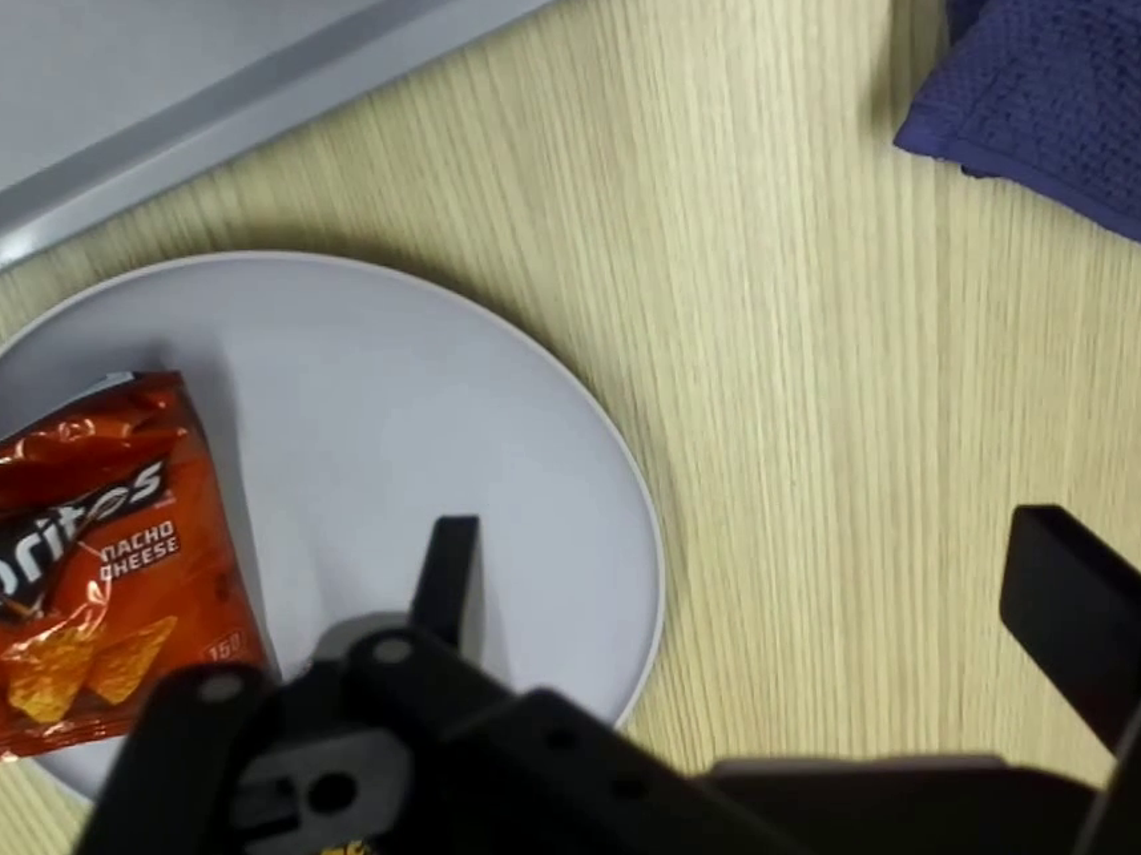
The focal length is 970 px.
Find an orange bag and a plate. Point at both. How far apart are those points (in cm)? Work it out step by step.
Orange bag: at (71, 545), depth ~ 29.5 cm
Plate: at (390, 408), depth ~ 33.8 cm
Difference across the image ~ 9.9 cm
Depth difference = 33.8 - 29.5 = 4.3 cm
Distance = sqrt(difference across the image**2 + depth difference**2) = sqrt(9.9**2 + 4.3**2) = 10.8 cm
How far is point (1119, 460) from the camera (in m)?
0.367
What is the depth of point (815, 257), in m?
0.326
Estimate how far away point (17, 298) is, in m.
0.316
